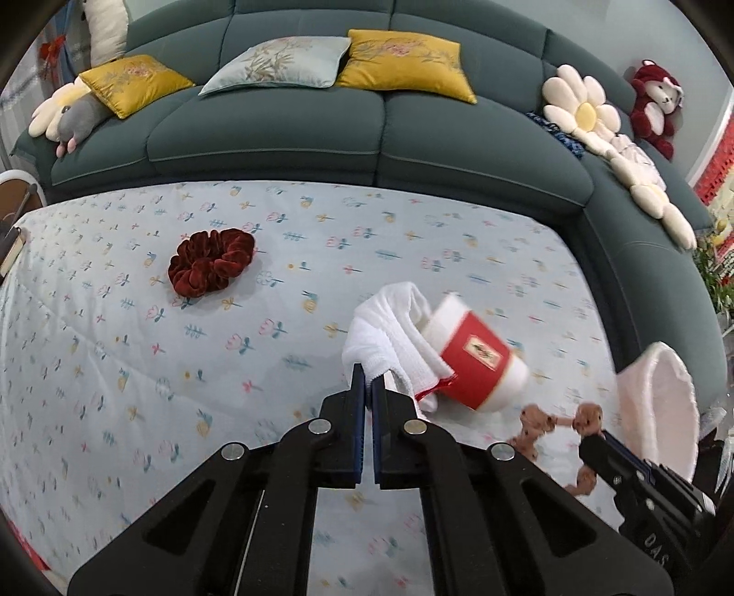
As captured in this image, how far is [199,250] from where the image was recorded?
23.0cm

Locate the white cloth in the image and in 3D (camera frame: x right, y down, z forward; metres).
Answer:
(390, 334), at (0.011, 0.019, 0.141)

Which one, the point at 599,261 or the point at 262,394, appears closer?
the point at 262,394

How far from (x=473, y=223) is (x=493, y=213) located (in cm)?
4.9

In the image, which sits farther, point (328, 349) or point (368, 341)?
point (328, 349)

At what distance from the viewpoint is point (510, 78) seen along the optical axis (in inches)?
31.93

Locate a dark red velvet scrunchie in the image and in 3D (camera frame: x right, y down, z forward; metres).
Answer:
(209, 266), at (-0.141, -0.028, 0.221)

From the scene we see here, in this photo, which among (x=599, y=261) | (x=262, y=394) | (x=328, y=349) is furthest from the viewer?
(x=599, y=261)

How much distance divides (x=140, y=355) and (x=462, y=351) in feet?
0.88

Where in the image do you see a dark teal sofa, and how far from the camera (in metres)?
[275,136], 0.595 metres

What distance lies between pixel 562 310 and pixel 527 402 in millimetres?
128

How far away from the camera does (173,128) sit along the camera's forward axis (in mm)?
557

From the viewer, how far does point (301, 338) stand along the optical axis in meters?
0.22

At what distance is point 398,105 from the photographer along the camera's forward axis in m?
0.65

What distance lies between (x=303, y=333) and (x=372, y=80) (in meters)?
0.81

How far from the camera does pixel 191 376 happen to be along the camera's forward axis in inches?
7.53

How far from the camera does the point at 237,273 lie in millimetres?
230

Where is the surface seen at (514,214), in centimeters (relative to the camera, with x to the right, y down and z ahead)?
(21.0, -11.9, 35.5)

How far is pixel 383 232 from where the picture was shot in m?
0.30

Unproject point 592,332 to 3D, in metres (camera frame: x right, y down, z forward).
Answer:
(0.270, 0.042, 0.260)
